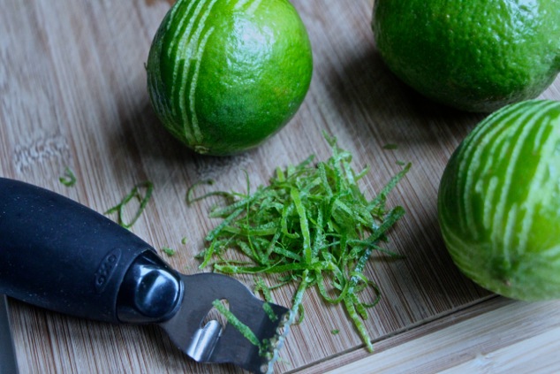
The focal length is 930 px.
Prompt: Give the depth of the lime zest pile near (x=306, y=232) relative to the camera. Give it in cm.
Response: Somewhere near 27.3 cm.

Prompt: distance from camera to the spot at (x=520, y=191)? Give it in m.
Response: Estimated at 0.240 m.

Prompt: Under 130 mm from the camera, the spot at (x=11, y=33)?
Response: No.

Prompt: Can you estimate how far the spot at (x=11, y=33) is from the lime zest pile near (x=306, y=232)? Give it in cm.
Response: I'd say 12.9 cm.

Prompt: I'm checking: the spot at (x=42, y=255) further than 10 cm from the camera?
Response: Yes.

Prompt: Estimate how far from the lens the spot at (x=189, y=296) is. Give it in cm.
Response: Estimated at 26.1 cm.

